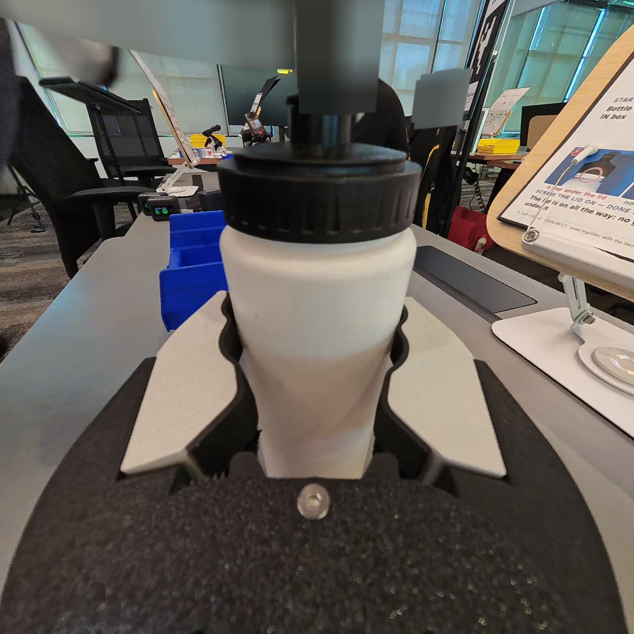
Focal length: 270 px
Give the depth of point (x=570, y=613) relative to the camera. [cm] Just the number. 4.1
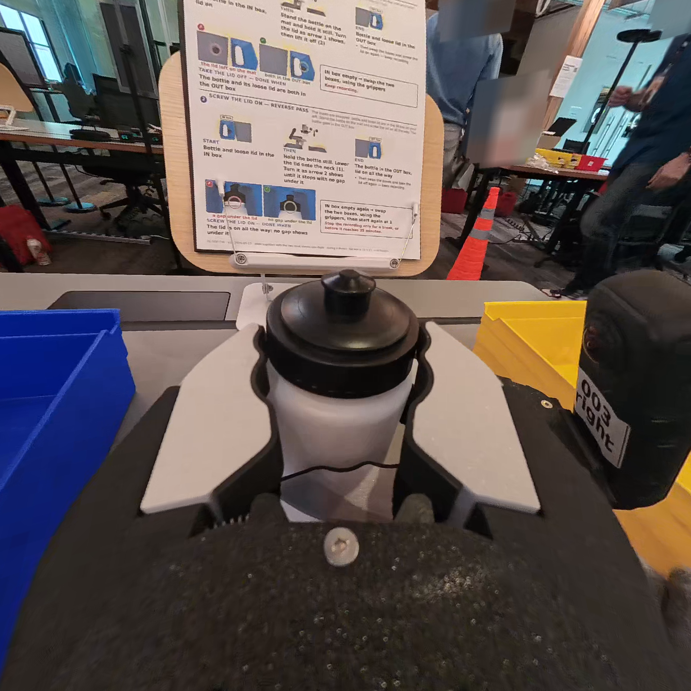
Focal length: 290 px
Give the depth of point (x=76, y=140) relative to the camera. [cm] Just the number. 161.3
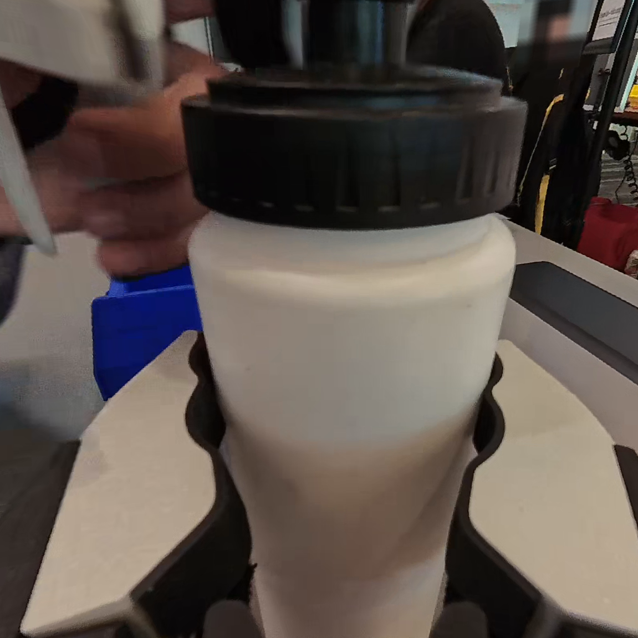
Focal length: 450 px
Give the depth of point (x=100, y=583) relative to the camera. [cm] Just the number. 6.0
